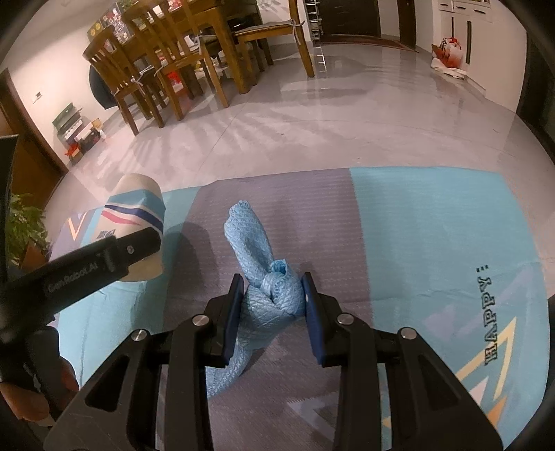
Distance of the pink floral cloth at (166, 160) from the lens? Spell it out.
not in frame
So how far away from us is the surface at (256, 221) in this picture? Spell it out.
thirteen centimetres
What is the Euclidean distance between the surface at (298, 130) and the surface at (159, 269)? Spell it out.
eighty-three centimetres
